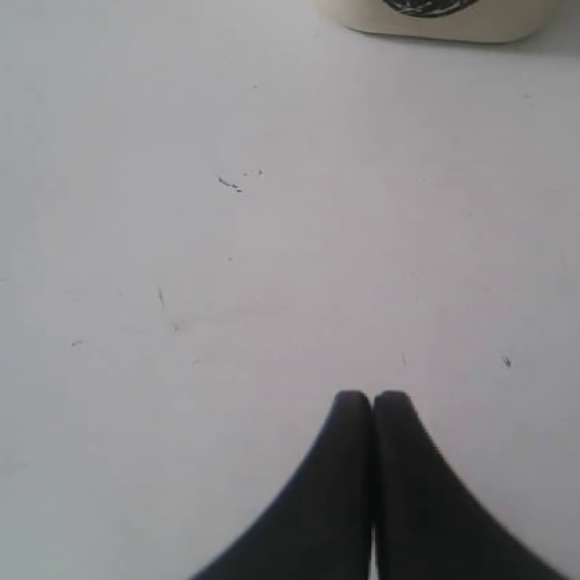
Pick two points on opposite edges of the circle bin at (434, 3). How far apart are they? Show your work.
Actual span: about 14.2 cm
Opposite edges: (319, 8), (554, 8)
Span in pixels = 554 - 319 = 235 px
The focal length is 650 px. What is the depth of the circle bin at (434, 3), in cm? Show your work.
Distance = focal length * actual span / span in pixels = 650 * 14.2 / 235 = 39.3 cm
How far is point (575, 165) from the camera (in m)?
0.340
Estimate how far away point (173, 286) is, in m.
0.261
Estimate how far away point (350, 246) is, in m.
0.285
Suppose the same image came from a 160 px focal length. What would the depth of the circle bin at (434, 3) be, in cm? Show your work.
Distance = focal length * actual span / span in pixels = 160 * 14.2 / 235 = 9.7 cm
